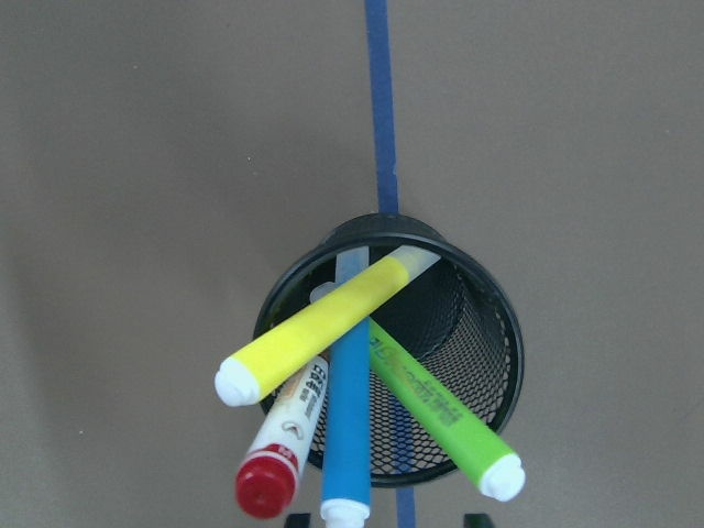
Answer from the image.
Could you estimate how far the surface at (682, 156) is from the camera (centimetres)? 23.9
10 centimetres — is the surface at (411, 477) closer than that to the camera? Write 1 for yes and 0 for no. 0
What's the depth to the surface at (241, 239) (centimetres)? 25.8
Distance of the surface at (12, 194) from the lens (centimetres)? 25.9
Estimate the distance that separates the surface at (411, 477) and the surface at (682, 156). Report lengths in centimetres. 19.4
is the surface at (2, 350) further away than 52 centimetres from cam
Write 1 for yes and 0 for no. 0
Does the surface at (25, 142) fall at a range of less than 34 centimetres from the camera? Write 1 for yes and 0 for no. 1
